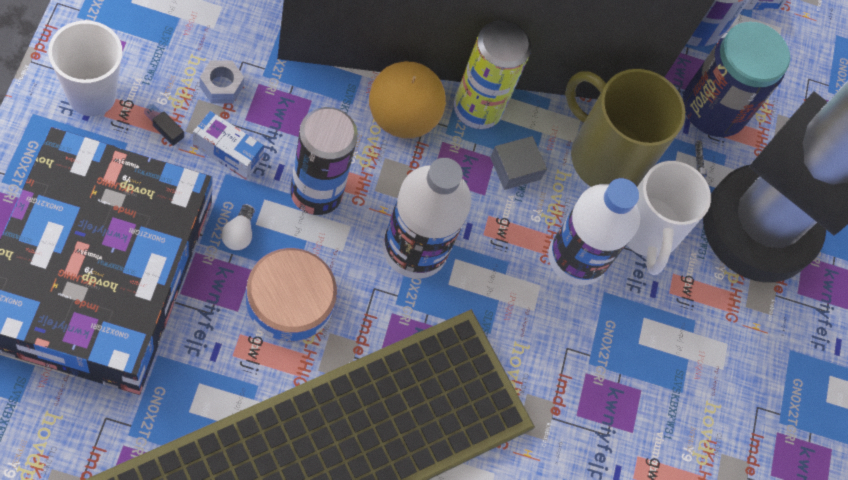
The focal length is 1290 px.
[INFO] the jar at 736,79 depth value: 1.30 metres
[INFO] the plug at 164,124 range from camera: 1.28 metres
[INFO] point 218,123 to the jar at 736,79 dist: 0.52 metres
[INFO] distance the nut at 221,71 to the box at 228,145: 0.10 metres
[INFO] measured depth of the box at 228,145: 1.27 metres
